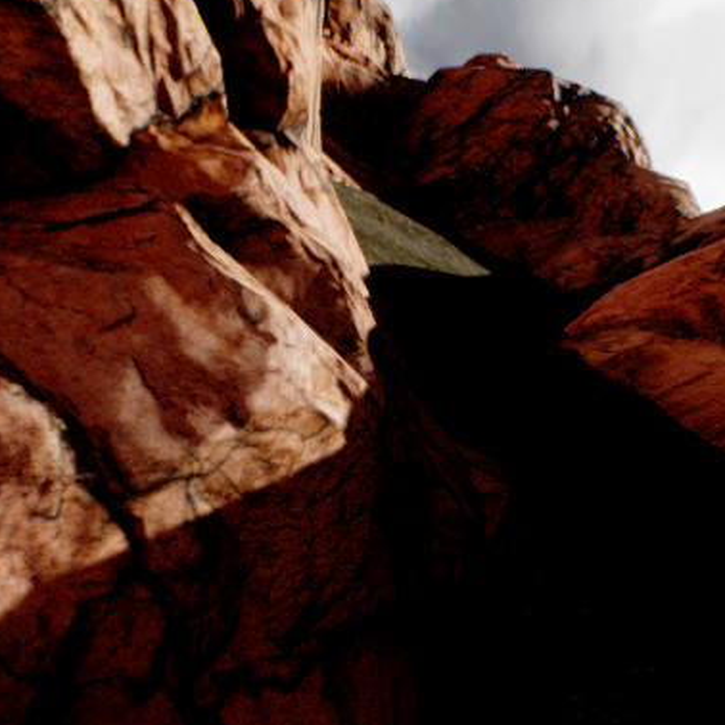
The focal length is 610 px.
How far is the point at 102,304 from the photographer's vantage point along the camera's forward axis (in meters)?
7.13

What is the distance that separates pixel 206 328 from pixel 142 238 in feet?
5.90

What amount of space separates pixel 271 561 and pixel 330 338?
3.51 m

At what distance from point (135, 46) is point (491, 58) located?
34.7 metres

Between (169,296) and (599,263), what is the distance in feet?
79.0

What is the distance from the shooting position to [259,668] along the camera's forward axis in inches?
236

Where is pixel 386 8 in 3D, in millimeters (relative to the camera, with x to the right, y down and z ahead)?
(2028, -33954, 67011)

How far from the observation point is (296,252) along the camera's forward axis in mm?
9516

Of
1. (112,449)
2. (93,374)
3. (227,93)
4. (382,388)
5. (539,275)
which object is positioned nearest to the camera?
(112,449)

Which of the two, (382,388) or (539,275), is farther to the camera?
(539,275)

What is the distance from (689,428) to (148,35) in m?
13.3

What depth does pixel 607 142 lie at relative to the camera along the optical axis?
33664 millimetres

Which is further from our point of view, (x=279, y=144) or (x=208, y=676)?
(x=279, y=144)

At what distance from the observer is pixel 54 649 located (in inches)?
190

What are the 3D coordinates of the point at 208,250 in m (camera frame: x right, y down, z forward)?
(-2.13, -1.48, 8.64)

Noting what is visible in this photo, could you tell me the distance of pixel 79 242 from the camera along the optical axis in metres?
8.07

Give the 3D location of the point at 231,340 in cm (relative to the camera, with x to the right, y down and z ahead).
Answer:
(-154, -22, 719)

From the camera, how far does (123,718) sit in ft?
16.4

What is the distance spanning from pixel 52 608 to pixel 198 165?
689 centimetres

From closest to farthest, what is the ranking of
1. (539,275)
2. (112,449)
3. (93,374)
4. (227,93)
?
(112,449), (93,374), (227,93), (539,275)

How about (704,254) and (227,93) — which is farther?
(704,254)

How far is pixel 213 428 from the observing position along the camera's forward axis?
6.26m

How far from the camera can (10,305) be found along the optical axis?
6.94 m
